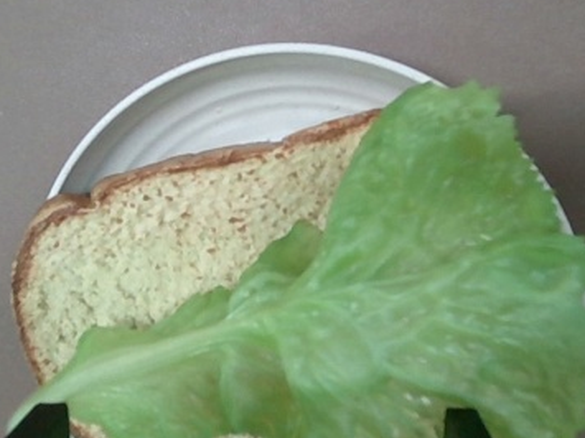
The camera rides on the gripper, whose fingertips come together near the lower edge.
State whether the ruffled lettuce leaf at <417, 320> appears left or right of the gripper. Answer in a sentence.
The ruffled lettuce leaf at <417, 320> is positioned to the gripper's right.
